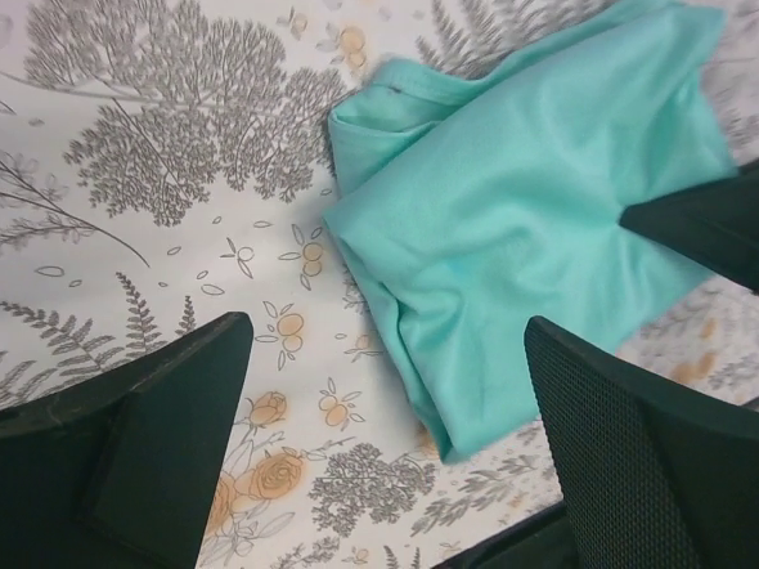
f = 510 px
1. Side of the teal cloth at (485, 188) with respect to the end effector: left or right?
Right.
2. How far forward is the teal cloth, measured from the fingertips along where the gripper points?
0.091 m.
